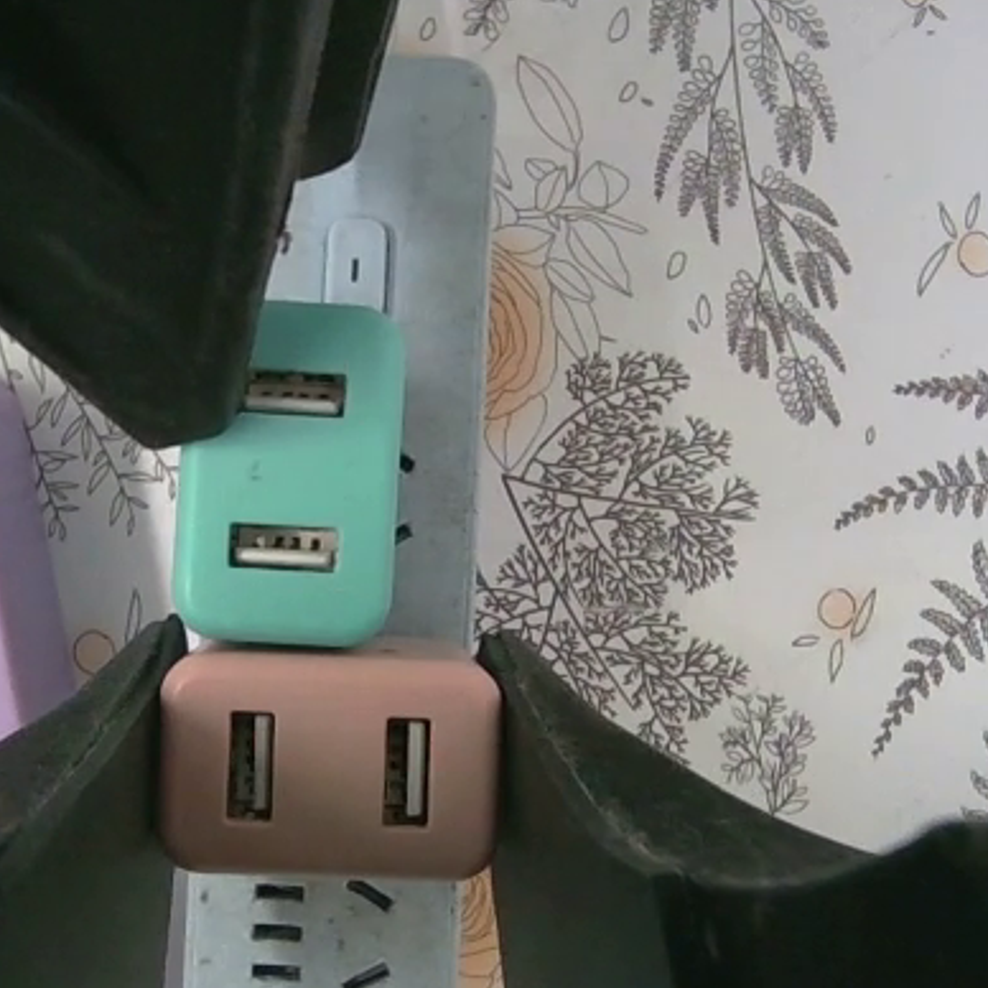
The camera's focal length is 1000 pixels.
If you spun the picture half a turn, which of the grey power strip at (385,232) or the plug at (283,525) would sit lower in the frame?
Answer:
The grey power strip.
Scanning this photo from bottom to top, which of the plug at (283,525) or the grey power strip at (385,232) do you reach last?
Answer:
The grey power strip.
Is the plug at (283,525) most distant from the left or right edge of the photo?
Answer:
Right.
